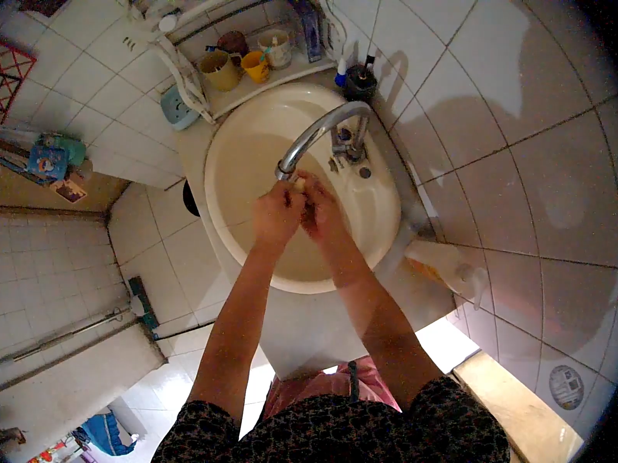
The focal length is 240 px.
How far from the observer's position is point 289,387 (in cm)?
55.3

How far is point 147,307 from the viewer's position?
1.25 meters

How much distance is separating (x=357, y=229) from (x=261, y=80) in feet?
1.51

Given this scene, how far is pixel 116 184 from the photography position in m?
1.23

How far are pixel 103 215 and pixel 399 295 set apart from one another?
6.092ft

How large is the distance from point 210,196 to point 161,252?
3.320ft

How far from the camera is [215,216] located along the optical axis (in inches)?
22.76

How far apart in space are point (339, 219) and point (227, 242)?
32.4 centimetres

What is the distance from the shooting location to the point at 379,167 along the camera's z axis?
53.0cm

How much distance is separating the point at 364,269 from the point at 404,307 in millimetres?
276

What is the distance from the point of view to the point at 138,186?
1300 millimetres

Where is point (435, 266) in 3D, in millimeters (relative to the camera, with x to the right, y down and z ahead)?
(326, 89, 545)

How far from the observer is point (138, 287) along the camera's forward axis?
1.27m

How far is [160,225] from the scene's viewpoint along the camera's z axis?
129.6 centimetres

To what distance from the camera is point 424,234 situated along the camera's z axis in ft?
1.80

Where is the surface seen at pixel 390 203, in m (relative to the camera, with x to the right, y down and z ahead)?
(0.193, -0.064, 0.537)

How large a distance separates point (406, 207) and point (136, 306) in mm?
1619

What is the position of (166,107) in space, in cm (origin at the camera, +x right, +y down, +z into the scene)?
(-41.1, -36.8, 54.0)
